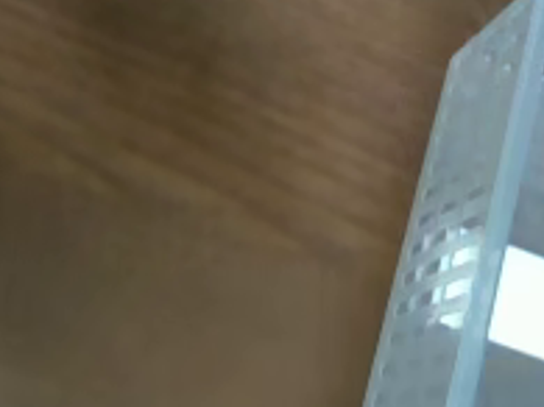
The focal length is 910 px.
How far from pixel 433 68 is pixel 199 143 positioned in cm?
12.4

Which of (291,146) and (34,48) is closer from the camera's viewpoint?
(34,48)

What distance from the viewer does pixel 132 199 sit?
382 millimetres

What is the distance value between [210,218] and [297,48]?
9.3 centimetres

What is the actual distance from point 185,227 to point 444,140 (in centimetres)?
12.3

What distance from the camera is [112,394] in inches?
14.09

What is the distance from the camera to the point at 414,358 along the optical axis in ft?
1.199

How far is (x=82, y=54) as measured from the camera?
0.391 m

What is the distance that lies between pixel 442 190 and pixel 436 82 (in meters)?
0.071

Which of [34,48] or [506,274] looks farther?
[506,274]

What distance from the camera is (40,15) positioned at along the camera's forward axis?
388mm

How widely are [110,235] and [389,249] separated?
12.6cm

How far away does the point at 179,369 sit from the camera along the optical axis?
0.372 metres

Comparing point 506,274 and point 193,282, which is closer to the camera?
point 193,282

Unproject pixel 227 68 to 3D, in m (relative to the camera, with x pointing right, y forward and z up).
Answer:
(-0.021, 0.416, 0.060)

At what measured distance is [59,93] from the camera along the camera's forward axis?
0.382 meters

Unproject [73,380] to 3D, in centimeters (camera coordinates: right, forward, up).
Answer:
(-7.8, 35.3, -7.1)

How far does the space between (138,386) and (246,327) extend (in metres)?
0.054

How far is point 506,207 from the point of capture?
342mm

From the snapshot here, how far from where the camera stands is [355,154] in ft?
1.408

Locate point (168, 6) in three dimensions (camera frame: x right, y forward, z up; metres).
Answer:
(-0.047, 0.413, 0.089)
